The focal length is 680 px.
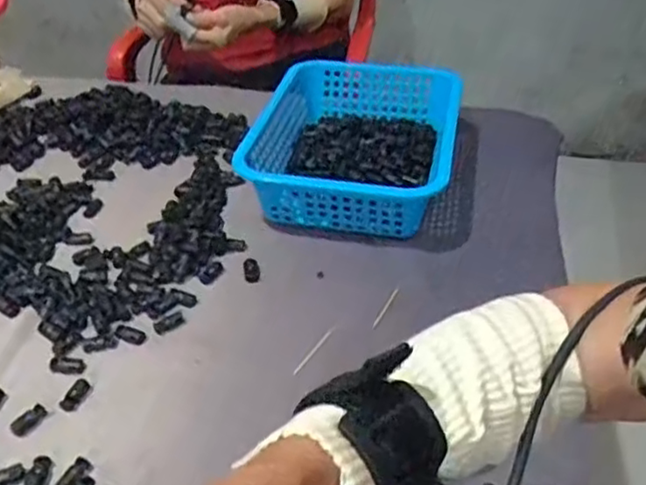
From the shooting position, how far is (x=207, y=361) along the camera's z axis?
23.33 inches

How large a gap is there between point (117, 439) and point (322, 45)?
908 millimetres

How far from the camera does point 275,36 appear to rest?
3.548 ft

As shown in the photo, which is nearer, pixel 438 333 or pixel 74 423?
pixel 438 333

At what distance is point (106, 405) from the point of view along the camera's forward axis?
551 millimetres

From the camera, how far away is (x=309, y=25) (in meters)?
1.19

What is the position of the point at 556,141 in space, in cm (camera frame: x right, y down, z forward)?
(40.4, -17.5, 117.9)

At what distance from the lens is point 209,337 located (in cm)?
61.2

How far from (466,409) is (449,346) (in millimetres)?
28

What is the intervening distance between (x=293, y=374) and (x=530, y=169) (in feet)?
2.48

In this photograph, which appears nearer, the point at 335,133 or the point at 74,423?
the point at 74,423

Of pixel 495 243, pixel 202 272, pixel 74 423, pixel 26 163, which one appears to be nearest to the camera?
pixel 74 423

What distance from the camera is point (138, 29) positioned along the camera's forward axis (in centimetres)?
112.5

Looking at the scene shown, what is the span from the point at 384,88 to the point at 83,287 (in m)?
0.46

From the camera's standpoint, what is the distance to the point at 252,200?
30.03 inches

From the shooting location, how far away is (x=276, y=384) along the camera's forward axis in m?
0.58

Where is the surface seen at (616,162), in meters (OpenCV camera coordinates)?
(0.824, -0.225, 1.912)

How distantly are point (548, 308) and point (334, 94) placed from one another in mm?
662

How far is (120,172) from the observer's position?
828 mm

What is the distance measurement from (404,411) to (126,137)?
713 millimetres

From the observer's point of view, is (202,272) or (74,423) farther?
(202,272)

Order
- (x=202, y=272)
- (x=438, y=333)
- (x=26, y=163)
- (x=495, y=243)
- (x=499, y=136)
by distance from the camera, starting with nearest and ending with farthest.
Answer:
(x=438, y=333) → (x=202, y=272) → (x=26, y=163) → (x=499, y=136) → (x=495, y=243)

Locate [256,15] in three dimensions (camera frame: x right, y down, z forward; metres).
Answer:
(-0.098, -0.337, 1.012)
